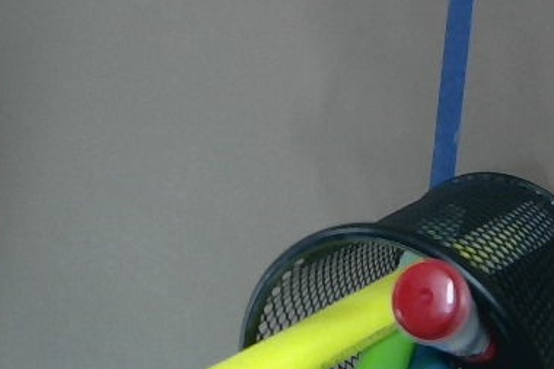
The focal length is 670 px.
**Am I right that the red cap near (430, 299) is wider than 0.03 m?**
No

